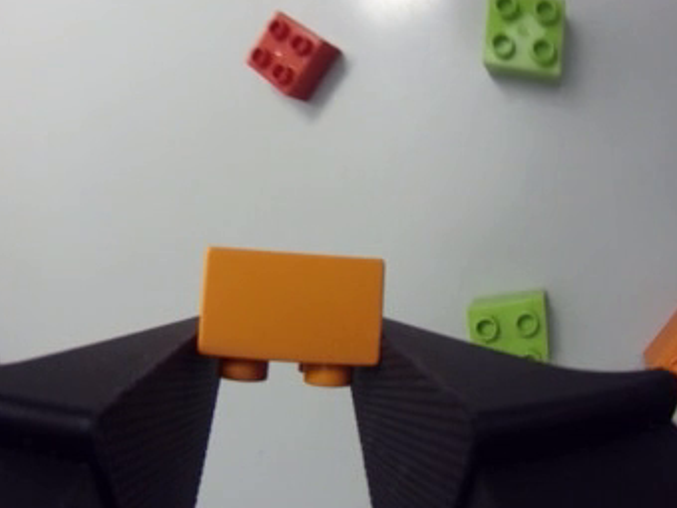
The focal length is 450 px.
What's the range from the camera to the orange brick? Answer in a sentence.
Answer: Its depth is about 76 mm.
To pick up the orange brick, how wide is it across? Tell me briefly.
Answer: Somewhere near 19 mm.
Please tell me how long the orange brick is. Tell me briefly.
Answer: Around 32 mm, longest side.
